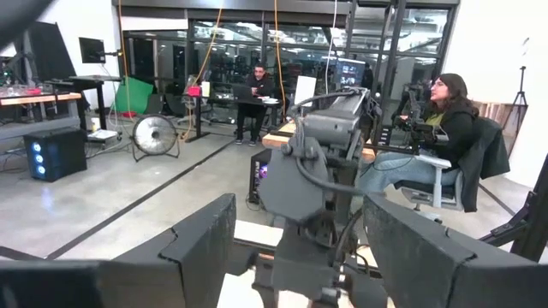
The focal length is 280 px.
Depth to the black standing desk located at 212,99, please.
Approx. 448.7 cm.
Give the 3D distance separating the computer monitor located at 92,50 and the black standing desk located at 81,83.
Approx. 45.4 cm.
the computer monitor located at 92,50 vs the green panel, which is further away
The green panel.
